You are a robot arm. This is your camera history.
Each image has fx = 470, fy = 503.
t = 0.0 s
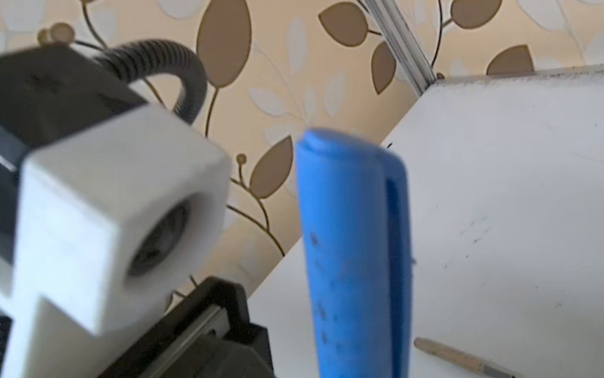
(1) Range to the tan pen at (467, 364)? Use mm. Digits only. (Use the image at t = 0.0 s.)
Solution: 390
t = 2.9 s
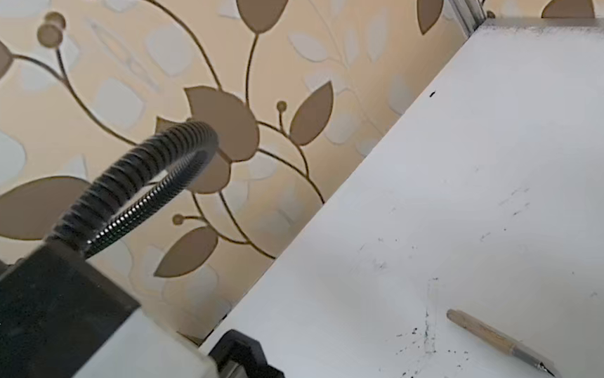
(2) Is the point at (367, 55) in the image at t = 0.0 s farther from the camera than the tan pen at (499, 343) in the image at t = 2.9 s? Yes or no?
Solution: Yes
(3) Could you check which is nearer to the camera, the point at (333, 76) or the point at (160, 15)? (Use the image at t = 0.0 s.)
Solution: point at (160, 15)
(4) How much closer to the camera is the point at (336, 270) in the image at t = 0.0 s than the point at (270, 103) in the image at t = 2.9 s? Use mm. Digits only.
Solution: 700
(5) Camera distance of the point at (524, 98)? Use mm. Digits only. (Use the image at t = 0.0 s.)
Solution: 629
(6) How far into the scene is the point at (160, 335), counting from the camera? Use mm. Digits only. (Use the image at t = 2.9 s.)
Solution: 100
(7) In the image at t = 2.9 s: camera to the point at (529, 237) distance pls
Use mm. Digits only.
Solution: 459
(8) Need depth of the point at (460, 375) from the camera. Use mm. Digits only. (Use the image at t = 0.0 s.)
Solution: 394
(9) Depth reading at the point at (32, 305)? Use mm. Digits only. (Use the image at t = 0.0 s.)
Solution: 92
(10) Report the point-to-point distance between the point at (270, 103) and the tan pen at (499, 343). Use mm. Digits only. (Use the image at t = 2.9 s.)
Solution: 499
